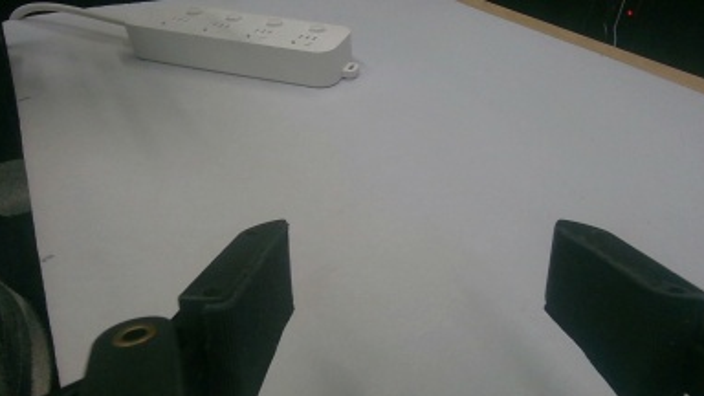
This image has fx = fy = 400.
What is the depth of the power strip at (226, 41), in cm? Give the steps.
Actual size ≈ 20.0 cm
Opposite edges: (128, 28), (351, 59)
Size in pixels = √((351 - 128)² + (59 - 28)²) = 225 px
Depth = focal length · actual size / size in pixels = 400 · 20.0 / 225 = 35.6 cm
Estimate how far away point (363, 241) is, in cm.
21.1
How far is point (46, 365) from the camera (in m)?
0.155
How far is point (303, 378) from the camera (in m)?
0.156
